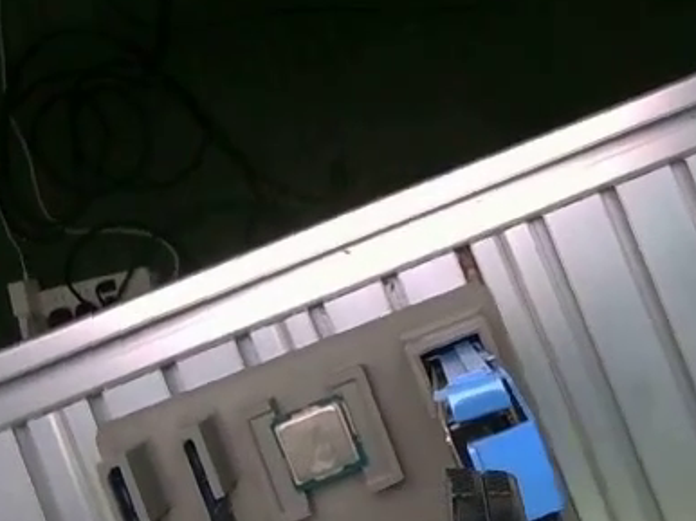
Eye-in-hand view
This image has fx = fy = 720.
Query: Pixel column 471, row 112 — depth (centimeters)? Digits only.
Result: 117.8
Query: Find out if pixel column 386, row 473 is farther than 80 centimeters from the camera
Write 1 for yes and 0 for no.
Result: 0
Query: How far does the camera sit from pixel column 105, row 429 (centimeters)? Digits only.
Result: 36.9
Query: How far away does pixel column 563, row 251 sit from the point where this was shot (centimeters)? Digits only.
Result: 35.2
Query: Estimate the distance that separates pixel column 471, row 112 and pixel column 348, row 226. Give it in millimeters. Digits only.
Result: 872
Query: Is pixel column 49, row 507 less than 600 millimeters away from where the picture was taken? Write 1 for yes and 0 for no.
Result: 1
